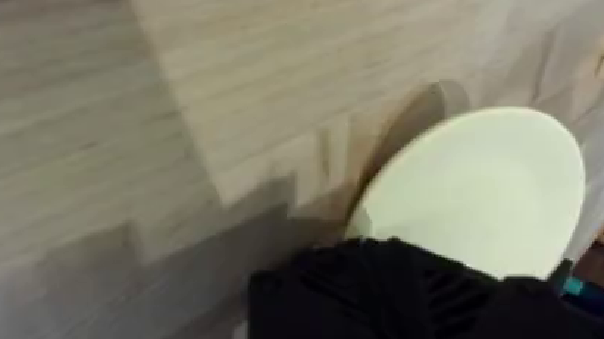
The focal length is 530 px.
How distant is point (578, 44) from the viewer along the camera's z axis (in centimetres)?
36.4

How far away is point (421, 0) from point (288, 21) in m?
0.068

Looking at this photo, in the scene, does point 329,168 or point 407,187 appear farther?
point 407,187

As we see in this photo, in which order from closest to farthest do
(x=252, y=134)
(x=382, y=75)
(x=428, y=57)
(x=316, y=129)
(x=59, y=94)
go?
1. (x=59, y=94)
2. (x=252, y=134)
3. (x=316, y=129)
4. (x=382, y=75)
5. (x=428, y=57)

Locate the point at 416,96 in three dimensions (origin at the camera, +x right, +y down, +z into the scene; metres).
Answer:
(0.042, -0.027, 0.211)

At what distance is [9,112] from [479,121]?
163mm

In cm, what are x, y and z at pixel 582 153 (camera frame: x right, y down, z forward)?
(25.1, -1.3, 52.2)

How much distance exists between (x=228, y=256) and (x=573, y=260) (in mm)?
736

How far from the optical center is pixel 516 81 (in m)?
0.299

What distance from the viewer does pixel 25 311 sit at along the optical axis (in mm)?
105

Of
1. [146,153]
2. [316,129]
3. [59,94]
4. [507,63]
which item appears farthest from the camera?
[507,63]

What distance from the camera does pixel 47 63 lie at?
92mm

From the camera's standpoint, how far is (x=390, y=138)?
0.634ft

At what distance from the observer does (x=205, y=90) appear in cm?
12.5

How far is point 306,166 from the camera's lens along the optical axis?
170 mm

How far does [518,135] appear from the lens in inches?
8.50

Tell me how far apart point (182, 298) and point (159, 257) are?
0.75 inches

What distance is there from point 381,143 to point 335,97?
30mm

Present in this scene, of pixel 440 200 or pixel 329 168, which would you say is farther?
pixel 440 200

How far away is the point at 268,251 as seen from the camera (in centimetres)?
17.0

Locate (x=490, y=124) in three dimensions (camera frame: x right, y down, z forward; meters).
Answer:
(0.068, -0.016, 0.208)

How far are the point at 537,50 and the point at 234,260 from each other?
0.737 ft

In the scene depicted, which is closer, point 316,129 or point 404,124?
point 316,129
